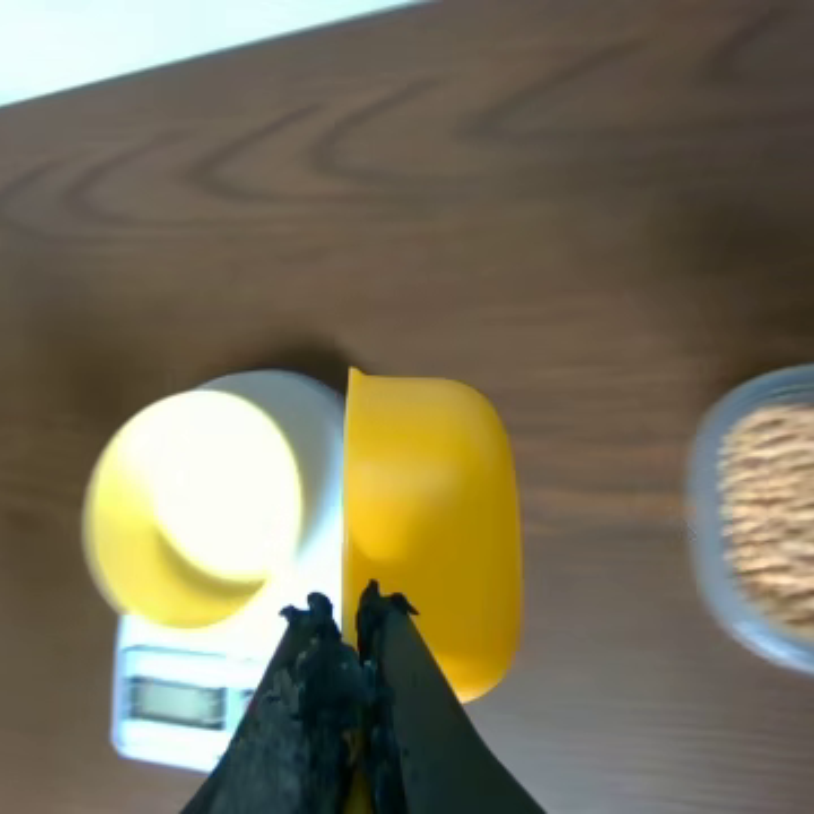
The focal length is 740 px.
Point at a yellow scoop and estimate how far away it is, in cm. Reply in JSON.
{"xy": [433, 509], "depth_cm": 10.9}
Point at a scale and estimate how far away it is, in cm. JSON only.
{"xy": [186, 670], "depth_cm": 41.1}
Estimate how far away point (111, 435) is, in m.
0.496
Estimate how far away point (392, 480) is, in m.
0.111
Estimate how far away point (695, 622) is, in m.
0.345
